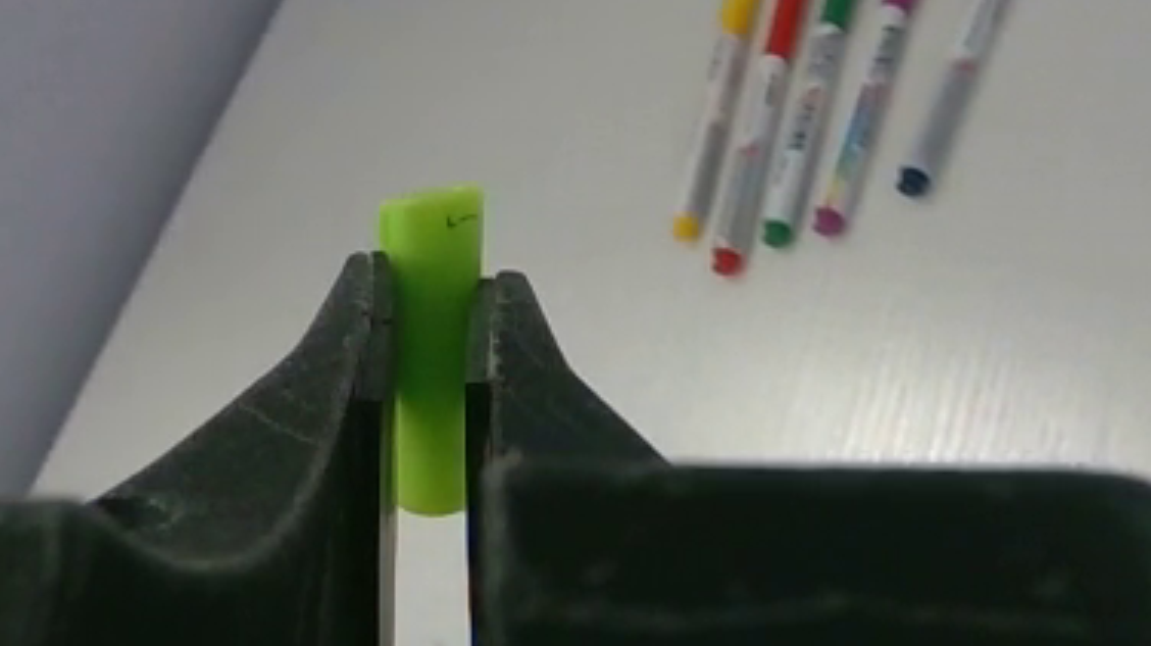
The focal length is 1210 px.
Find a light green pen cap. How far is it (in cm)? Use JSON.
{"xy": [433, 246], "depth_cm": 14.0}
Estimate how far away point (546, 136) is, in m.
0.597
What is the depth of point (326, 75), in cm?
79.2
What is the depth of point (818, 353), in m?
0.423
